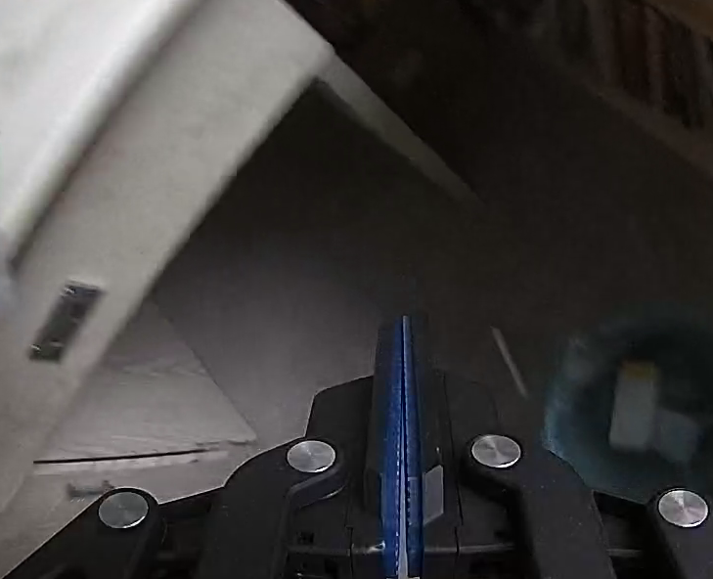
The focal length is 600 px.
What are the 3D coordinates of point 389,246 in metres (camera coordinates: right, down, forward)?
(0.055, -0.071, 0.994)

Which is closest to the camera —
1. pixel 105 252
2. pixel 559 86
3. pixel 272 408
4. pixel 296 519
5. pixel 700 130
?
pixel 296 519

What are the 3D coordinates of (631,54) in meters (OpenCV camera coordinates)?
(0.373, -0.310, 0.705)

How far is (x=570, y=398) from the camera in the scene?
61.2cm

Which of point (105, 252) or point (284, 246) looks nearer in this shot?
point (105, 252)

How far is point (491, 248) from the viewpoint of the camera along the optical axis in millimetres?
923

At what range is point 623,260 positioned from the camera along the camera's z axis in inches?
32.73

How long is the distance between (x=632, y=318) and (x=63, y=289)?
527 millimetres

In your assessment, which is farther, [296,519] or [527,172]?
[527,172]

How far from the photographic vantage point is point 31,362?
1.381 feet

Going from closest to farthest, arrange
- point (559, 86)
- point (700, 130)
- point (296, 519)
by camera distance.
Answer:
point (296, 519) < point (700, 130) < point (559, 86)

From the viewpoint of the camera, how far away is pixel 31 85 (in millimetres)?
279

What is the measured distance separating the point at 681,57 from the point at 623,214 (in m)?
0.27

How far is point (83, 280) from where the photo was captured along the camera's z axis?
1.330ft

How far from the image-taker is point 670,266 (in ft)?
2.62

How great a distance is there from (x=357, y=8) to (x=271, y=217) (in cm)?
47.1

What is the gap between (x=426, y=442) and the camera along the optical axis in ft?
0.28

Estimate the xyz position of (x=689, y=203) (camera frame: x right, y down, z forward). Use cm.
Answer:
(49.8, -11.4, 79.5)

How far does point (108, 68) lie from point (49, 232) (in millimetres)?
147

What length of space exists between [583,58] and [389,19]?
32.7cm

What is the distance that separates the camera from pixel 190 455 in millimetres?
897

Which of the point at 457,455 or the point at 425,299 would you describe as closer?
the point at 457,455

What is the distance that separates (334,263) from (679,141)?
0.60 metres
